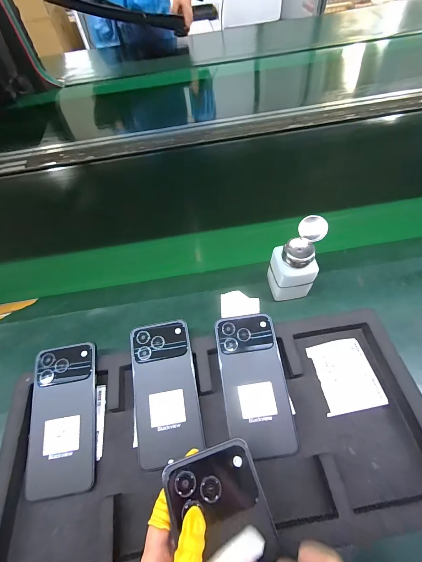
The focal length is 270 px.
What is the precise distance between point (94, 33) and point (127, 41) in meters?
0.185

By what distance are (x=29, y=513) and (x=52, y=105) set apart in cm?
122.3

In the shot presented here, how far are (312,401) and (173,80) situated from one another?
142.0 centimetres

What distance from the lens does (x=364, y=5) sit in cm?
135.6

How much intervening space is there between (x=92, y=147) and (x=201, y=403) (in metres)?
0.723

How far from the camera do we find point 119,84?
1.247m

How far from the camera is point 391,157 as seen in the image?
0.606 m

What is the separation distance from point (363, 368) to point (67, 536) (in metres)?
0.380

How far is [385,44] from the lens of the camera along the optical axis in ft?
5.618

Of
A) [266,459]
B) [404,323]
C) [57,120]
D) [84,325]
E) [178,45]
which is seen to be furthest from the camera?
[178,45]

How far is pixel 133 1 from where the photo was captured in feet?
3.586

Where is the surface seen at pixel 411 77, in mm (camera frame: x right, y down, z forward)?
(1294, -1313, 1708)

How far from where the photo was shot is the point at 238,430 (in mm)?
301

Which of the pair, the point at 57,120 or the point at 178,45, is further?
the point at 178,45

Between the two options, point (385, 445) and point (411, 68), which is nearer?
point (385, 445)

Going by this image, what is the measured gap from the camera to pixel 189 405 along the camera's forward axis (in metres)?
0.316

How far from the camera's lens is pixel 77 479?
0.286 meters

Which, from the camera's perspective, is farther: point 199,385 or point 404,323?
point 404,323

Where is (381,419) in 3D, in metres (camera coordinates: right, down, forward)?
(0.201, 0.164, 0.313)

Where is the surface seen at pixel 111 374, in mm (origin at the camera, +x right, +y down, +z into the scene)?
(-128, 121, 341)

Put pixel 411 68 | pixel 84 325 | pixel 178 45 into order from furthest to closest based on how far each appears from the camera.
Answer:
1. pixel 411 68
2. pixel 178 45
3. pixel 84 325

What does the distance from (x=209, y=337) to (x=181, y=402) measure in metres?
0.087

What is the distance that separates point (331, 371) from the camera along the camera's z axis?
13.21 inches
